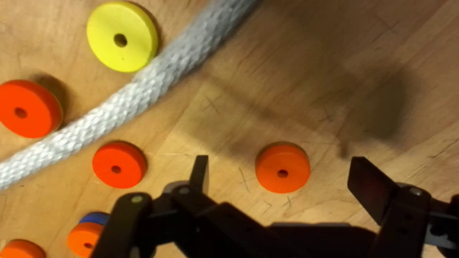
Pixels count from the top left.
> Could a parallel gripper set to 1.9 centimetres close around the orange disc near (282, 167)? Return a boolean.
false
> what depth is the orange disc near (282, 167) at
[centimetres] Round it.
Around 18 centimetres.
